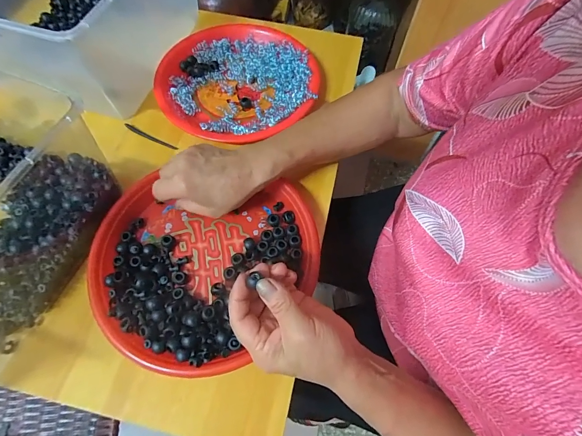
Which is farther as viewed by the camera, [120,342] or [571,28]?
[120,342]

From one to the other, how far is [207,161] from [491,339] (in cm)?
27.9

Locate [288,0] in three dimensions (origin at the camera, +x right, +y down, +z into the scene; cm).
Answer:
(-0.9, -88.2, 126.4)

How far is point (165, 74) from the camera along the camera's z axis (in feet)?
1.507

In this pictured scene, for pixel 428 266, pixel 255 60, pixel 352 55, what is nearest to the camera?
pixel 428 266

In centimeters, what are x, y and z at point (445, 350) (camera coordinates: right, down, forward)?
(10.4, 8.9, 20.9)

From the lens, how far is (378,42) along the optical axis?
40.32 inches

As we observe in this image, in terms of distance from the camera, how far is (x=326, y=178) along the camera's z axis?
0.401 metres

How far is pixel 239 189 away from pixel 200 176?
4.0 cm

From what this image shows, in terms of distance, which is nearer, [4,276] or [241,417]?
[241,417]

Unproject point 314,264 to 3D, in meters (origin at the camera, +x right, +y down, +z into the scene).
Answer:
(0.025, 0.049, 0.328)

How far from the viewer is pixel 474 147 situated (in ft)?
0.715

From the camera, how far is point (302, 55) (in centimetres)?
47.0

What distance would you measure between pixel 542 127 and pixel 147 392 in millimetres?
376

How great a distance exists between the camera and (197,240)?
367 mm

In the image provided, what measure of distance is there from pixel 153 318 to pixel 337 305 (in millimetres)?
520

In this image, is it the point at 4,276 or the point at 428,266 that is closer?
the point at 428,266

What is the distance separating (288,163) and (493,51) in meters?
0.194

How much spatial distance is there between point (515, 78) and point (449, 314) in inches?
6.47

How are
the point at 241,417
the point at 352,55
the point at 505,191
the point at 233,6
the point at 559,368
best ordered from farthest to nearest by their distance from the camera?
1. the point at 233,6
2. the point at 352,55
3. the point at 241,417
4. the point at 505,191
5. the point at 559,368

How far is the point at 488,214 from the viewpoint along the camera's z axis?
0.689 feet

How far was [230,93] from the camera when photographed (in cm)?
46.3

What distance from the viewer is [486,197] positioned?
210mm
